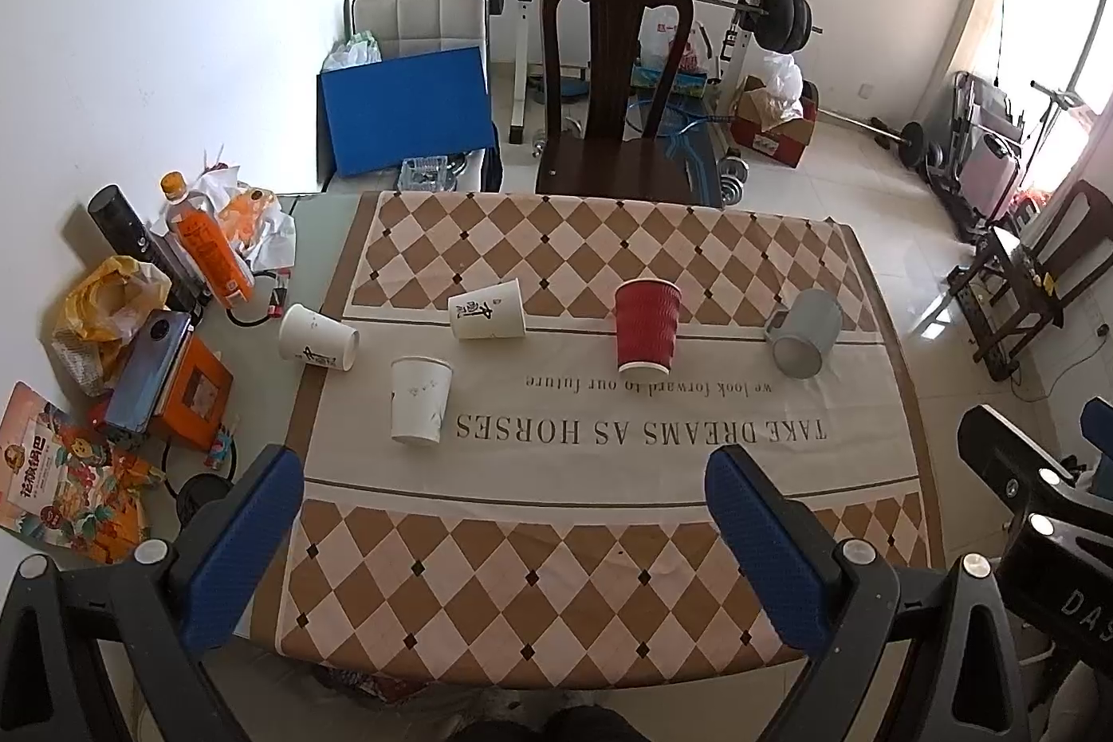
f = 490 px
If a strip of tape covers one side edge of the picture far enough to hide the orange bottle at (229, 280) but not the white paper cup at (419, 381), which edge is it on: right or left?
Left.
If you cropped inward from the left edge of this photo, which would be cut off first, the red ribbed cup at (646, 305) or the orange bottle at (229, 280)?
The orange bottle.
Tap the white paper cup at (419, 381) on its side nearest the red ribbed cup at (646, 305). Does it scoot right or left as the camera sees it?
Left.
